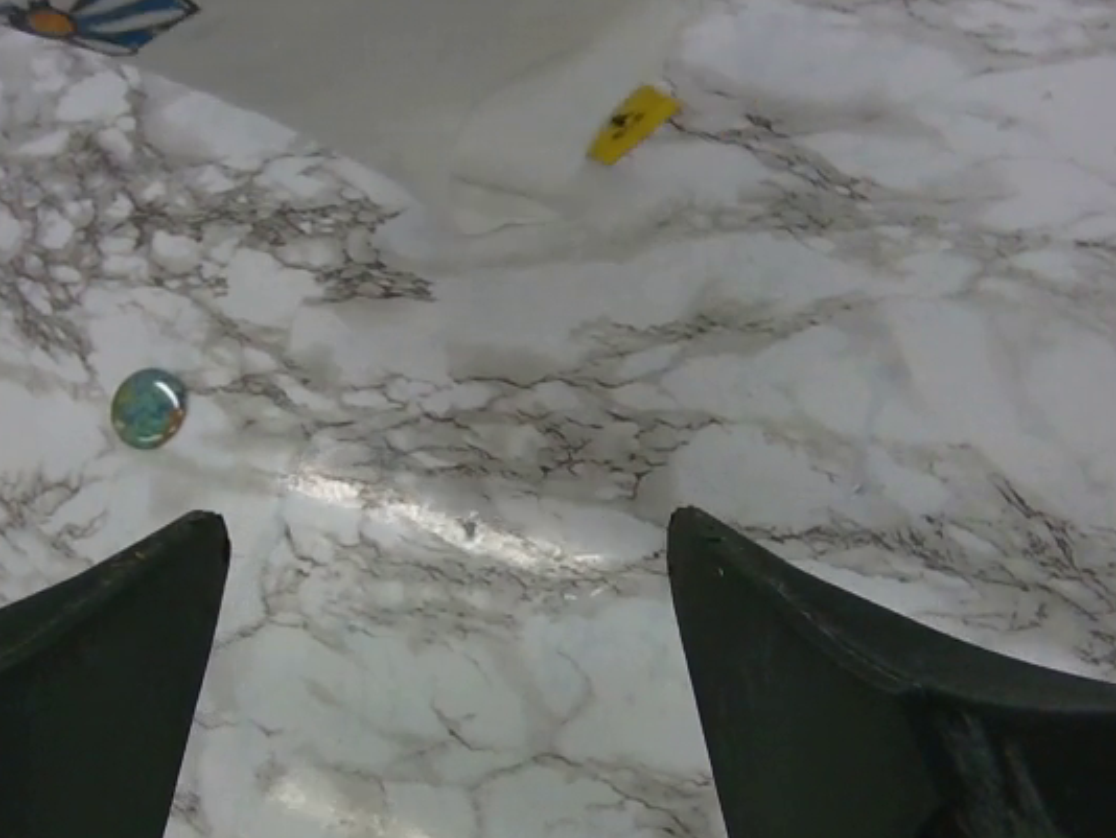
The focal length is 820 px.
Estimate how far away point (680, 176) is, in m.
0.395
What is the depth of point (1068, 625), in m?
0.298
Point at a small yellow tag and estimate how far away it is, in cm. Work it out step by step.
Position in the image: (648, 107)
Edges: (591, 157), (665, 95)
Apparent span = sqrt((665 - 591)**2 + (157 - 95)**2) = 97 px
Physical span ~ 4.6 cm
Distance from the camera = focal length * physical span / apparent span = 820 * 4.6 / 97 = 38.9 cm
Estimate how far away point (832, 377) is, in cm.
34.7
